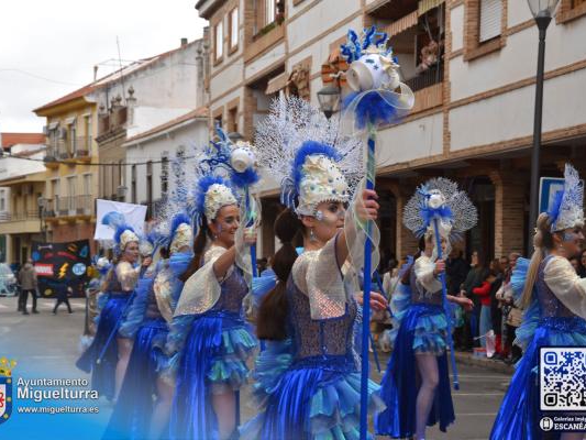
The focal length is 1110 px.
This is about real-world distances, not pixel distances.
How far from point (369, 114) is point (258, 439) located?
1889 mm

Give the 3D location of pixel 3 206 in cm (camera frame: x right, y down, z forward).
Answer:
(-1986, -94, 7635)

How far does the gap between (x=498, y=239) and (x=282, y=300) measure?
13.6 meters

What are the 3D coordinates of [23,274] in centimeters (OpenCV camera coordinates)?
(-803, 162, 3315)

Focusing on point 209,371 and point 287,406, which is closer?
point 287,406

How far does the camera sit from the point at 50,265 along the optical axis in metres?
35.0

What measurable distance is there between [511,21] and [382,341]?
9.11m

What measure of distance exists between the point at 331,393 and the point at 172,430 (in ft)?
8.52

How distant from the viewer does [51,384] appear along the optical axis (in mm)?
10857

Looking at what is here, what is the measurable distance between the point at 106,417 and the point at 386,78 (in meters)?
6.50

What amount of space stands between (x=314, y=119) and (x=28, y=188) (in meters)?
67.5

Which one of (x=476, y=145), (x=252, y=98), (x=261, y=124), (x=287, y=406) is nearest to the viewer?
(x=287, y=406)

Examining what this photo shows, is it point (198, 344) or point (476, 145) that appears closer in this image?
point (198, 344)

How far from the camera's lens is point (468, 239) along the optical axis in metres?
23.3

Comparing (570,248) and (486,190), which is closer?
(570,248)

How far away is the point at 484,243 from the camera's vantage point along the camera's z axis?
74.2ft

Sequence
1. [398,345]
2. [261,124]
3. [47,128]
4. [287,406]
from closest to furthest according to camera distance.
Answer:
[287,406]
[261,124]
[398,345]
[47,128]

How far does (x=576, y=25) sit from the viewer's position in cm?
1585

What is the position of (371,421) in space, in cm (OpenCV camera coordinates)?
(72, 187, 1030)

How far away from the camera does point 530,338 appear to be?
782 centimetres

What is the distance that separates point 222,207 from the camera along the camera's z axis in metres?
8.12

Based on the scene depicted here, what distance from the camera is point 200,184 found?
27.3 feet

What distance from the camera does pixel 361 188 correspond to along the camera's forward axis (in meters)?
5.31
